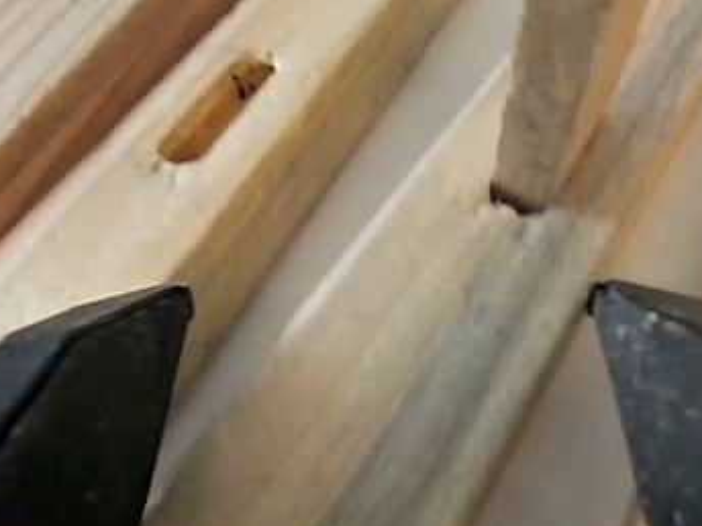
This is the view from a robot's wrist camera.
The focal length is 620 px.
**Give the depth of point x=56, y=62 relative to the camera. In mm, please. No need to be exact.**
131 mm.

**What's the straight distance from point x=149, y=302 over to point x=633, y=151 (mm)? No need to be exact.**
83 mm.

**Between point x=633, y=151 and point x=376, y=151, which is at greater depth?**
Point x=376, y=151.

**Which object lies further away from the lens, point x=417, y=5 or point x=272, y=524?**
Point x=417, y=5.

**What is the Euclidean distance between point x=56, y=62 and point x=417, y=5 (mm)? No need to be exact.**
79 mm.

**What's the camera's distance to point x=149, y=302 (mm)? No need to be exact.**
88 mm.

